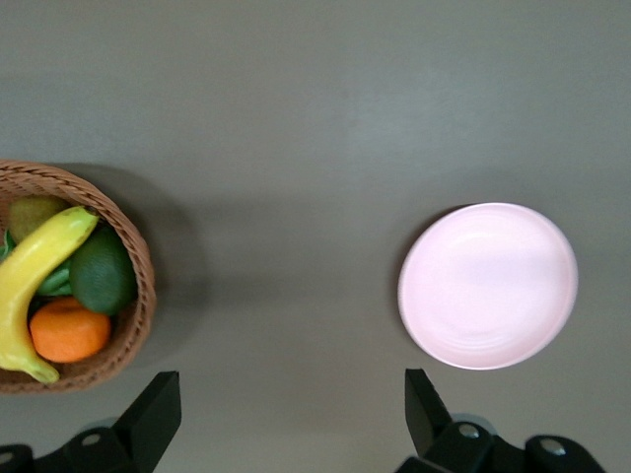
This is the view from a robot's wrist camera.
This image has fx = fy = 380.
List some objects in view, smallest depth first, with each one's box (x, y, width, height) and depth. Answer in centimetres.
1. yellow banana: [0, 206, 99, 177], 35.3 cm
2. brown wicker basket: [0, 160, 156, 234], 36.7 cm
3. orange fruit: [30, 297, 81, 66], 38.2 cm
4. green vegetable: [0, 230, 72, 67], 39.0 cm
5. pink plate: [398, 203, 180, 167], 44.3 cm

